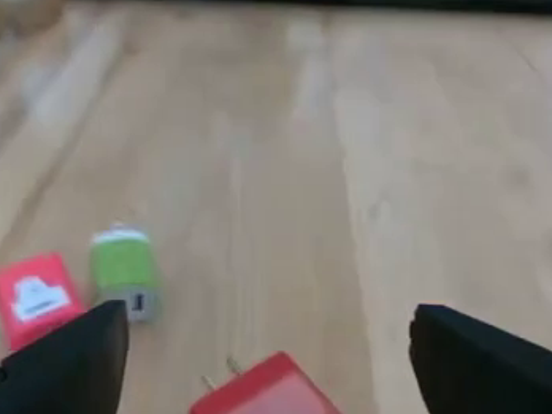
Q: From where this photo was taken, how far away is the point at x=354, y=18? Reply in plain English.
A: 58.9 centimeters.
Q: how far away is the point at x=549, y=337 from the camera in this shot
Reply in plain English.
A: It's roughly 25.7 centimeters from the lens.
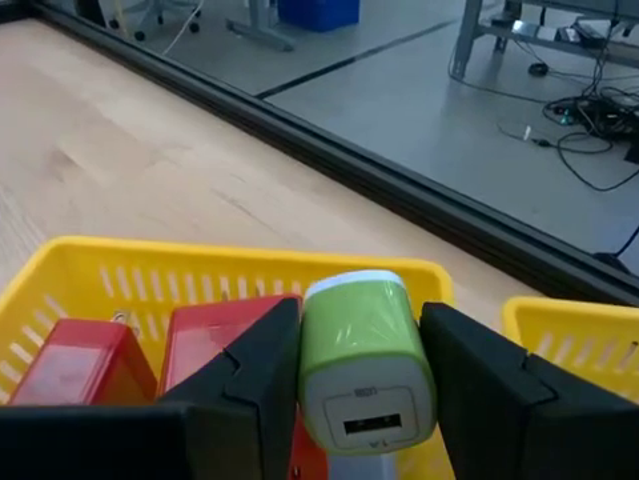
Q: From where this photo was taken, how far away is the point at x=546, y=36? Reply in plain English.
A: 240.4 centimeters.
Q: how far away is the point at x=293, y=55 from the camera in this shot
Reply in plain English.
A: It's roughly 282.1 centimeters from the lens.
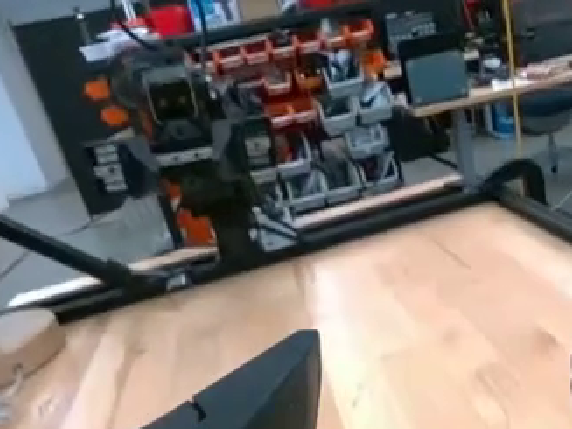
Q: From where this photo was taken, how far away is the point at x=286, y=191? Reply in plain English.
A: 253.2 centimeters.
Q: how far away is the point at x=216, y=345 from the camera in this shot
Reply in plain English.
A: It's roughly 60.9 centimeters from the lens.
